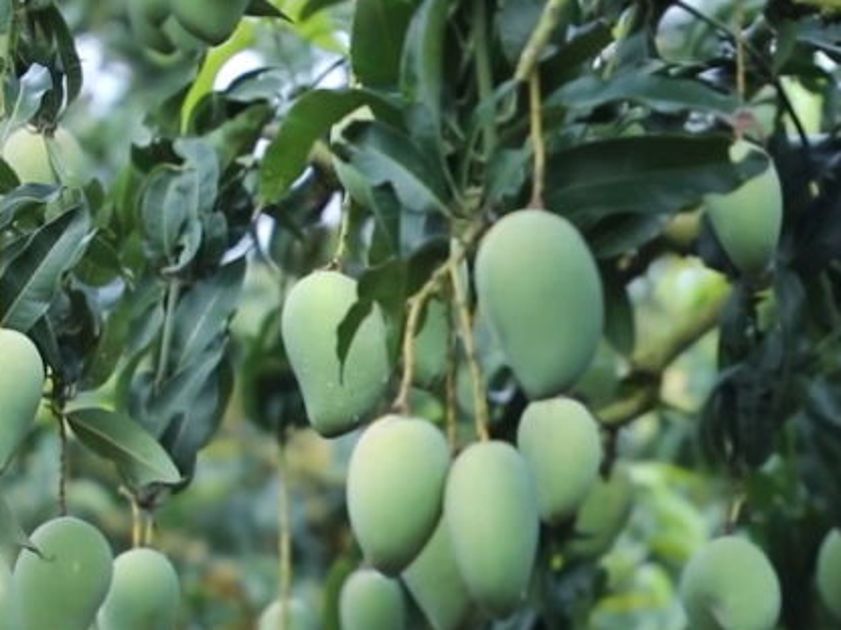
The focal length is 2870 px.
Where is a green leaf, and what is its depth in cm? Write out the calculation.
Pixel: (643, 175)
Opposite edges: (548, 185), (767, 165)
Span in the image = √((767 - 548)² + (185 - 165)²) = 220 px
Actual span ≈ 12.4 cm
Distance = focal length · actual span / span in the image = 2870 · 12.4 / 220 = 161.8 cm
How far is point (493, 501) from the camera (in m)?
1.49
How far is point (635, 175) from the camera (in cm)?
161.6
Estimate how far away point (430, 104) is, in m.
1.68
